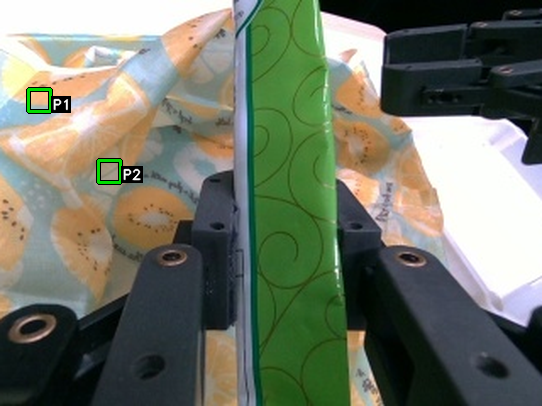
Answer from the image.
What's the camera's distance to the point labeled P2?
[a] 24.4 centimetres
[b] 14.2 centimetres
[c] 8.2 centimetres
[b]
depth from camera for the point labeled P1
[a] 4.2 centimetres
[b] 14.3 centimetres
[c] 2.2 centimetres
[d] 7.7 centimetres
[b]
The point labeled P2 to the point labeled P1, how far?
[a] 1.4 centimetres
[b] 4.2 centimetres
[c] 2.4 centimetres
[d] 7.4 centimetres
[b]
